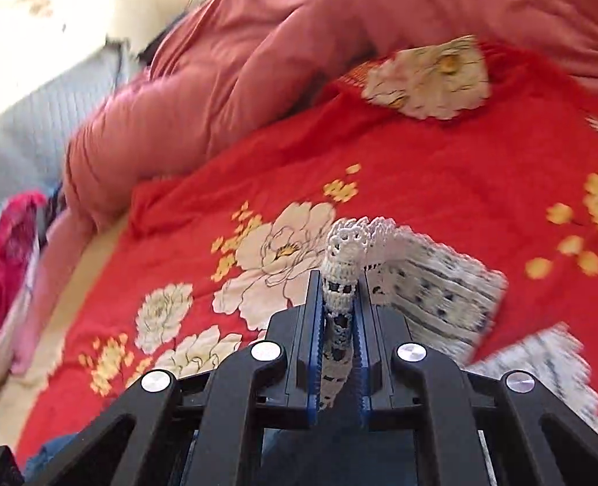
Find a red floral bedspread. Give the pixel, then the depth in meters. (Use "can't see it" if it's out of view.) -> (456, 185), 0.293 meters
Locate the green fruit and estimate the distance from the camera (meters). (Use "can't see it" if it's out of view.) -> can't see it
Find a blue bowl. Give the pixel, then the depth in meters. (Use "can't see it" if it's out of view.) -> can't see it
